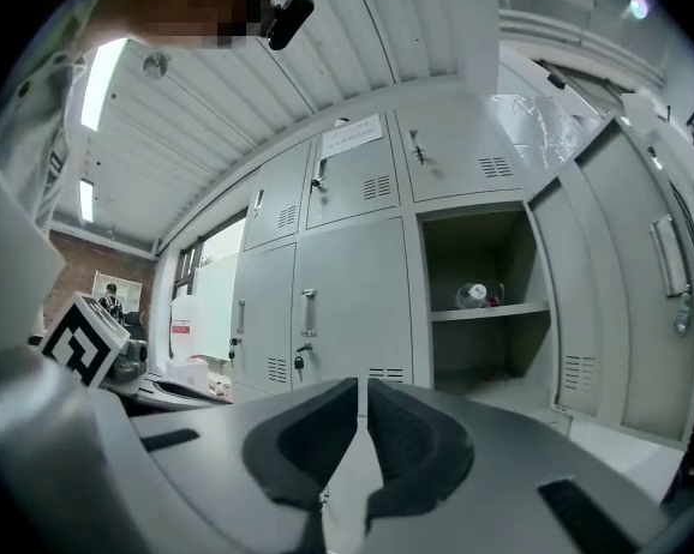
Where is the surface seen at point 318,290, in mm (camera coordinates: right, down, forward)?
(-68, 33, 432)

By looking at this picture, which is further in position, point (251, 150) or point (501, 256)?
point (251, 150)

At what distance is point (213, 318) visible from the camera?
6.661ft

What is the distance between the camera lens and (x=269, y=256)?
1.796ft

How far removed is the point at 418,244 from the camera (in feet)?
1.16

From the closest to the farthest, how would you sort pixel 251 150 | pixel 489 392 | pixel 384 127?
pixel 489 392 < pixel 384 127 < pixel 251 150

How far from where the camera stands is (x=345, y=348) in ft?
1.20

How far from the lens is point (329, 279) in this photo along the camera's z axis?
425 mm

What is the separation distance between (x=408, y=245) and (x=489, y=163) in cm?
29.2

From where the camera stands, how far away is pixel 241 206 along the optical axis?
7.067ft

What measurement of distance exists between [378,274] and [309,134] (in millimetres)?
1677

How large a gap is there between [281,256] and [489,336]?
0.77 metres

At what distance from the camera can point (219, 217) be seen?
91.17 inches

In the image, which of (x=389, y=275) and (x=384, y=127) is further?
(x=384, y=127)

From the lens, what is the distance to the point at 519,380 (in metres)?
0.33

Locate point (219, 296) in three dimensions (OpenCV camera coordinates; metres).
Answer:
(-1.617, 0.228, 2.054)

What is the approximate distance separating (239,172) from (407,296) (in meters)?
2.25

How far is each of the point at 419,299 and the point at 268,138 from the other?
215.0 centimetres

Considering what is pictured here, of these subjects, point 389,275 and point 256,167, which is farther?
point 256,167

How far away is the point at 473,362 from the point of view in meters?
0.54

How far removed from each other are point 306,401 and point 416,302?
0.30 metres

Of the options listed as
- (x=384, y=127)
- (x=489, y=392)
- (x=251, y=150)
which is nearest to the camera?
(x=489, y=392)

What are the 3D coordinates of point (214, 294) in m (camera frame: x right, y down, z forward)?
(-1.758, 0.206, 2.133)
